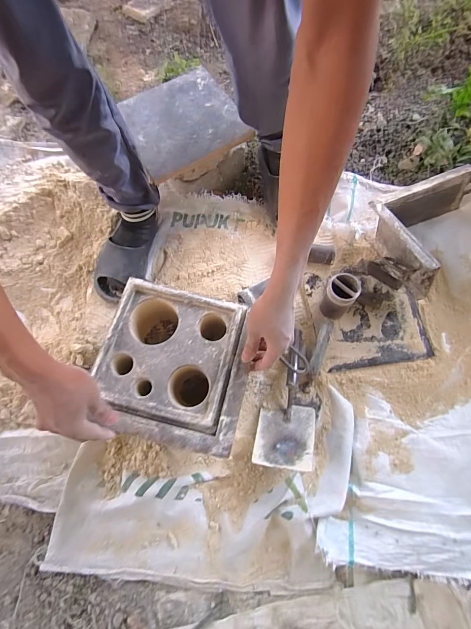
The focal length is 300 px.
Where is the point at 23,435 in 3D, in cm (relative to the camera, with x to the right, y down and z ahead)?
(-42.5, 24.1, 60.8)

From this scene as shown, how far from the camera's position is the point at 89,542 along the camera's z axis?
0.55 m

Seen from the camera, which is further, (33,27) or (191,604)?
(191,604)

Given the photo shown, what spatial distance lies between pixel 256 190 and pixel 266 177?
68 mm

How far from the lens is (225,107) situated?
0.66 metres

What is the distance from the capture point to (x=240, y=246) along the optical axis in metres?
0.74

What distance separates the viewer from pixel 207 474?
1.902 feet

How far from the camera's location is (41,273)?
0.72 m

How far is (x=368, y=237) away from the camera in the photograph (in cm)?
73.7

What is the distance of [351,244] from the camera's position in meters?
0.72

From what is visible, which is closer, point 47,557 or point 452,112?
point 47,557

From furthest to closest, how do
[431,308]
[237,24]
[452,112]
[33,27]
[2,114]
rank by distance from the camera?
[2,114], [452,112], [431,308], [237,24], [33,27]

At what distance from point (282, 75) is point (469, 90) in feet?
2.01

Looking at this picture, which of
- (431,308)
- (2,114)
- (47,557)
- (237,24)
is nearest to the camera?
(237,24)

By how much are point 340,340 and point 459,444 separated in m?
0.29

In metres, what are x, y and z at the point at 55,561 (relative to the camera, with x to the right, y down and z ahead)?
(-0.310, 0.424, 0.525)

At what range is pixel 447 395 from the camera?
2.027 ft

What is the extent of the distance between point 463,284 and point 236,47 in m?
0.64

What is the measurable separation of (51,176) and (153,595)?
37.30 inches

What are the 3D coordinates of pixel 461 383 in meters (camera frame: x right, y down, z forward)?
(0.473, 0.144, 0.623)

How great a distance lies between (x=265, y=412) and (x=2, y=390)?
0.55 m

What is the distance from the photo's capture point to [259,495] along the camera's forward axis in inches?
22.66

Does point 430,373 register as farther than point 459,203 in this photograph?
No
